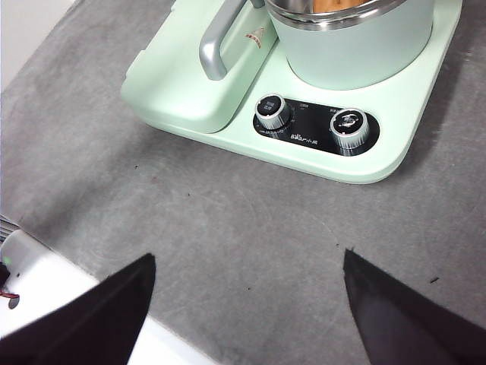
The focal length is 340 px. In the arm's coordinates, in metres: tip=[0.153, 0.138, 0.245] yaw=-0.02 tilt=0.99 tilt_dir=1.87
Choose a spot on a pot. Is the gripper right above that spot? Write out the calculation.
Pot: at (350, 49)
Going straight down, the gripper lands at: (357, 340)
Offset right in the image ≈ 0.047 m (as if seen from straight overhead; perspective puts the point's pixel left of the landing spot)
Offset up in the image ≈ 0.221 m
Image right, in the arm's axes = (cos(yaw), sin(yaw)) = (cos(-0.02), sin(-0.02)) = (1.000, -0.020)
Image up, in the arm's axes = (-sin(yaw), cos(yaw)) = (0.020, 1.000)
Move = offset right × image right + offset up × image up = 0.047 × (1.000, -0.020) + 0.221 × (0.020, 1.000) = (0.051, 0.220) m
Target = tip + move = (0.153, 0.138) + (0.051, 0.220) = (0.204, 0.358) m
Distance to move = √(0.051² + 0.220²) = 0.226 m
Lined up (within 0.02 m)? 0.226 ≥ 0.02, so no
